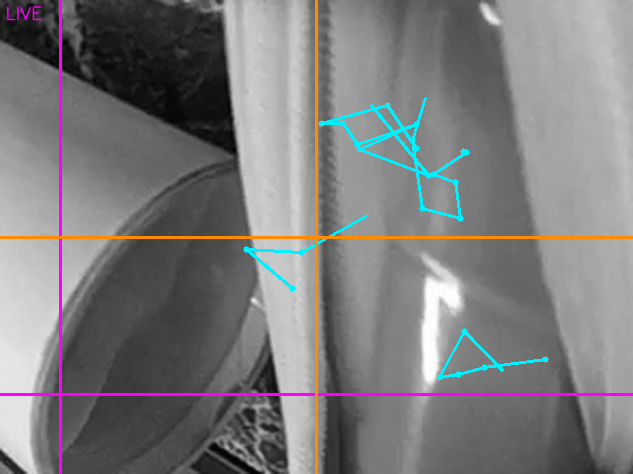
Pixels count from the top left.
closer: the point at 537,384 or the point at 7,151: the point at 537,384
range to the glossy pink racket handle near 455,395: 68 millimeters
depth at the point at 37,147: 107 millimeters
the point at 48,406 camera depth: 94 millimeters
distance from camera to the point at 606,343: 65 millimeters
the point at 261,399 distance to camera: 159 millimeters
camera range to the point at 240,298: 150 millimeters
